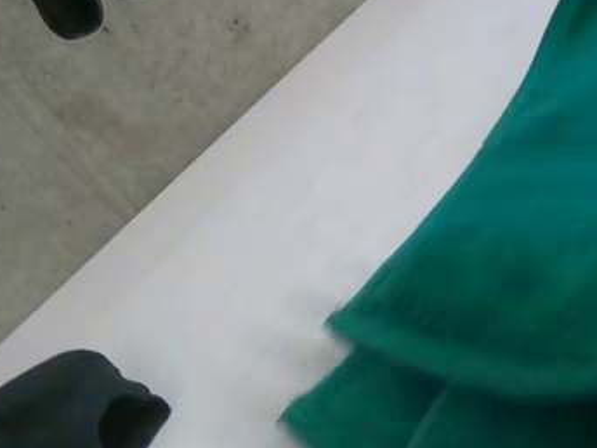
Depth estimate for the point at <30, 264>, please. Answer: 0.632 m.
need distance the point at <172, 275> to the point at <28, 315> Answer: 0.235 m.
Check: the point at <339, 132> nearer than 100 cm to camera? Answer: Yes.
